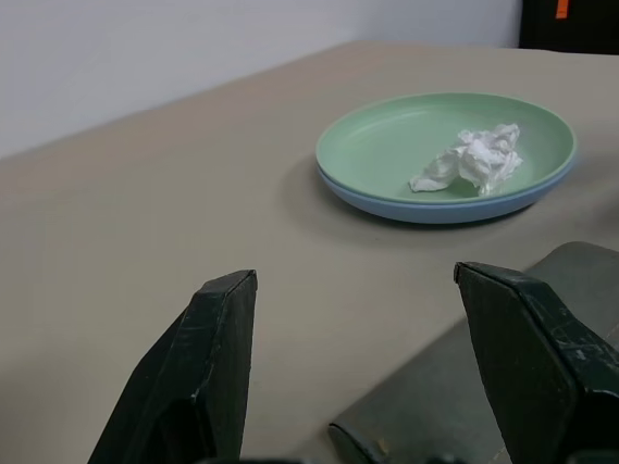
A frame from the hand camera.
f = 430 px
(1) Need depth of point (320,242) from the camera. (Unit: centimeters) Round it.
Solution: Approximately 29 cm
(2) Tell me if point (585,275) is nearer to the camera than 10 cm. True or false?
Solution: False
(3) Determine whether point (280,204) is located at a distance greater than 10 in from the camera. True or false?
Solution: True
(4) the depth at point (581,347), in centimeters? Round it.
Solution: Approximately 6 cm
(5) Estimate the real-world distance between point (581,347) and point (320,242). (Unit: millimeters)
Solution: Approximately 233 mm
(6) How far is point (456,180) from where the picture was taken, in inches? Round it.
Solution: Approximately 13 in
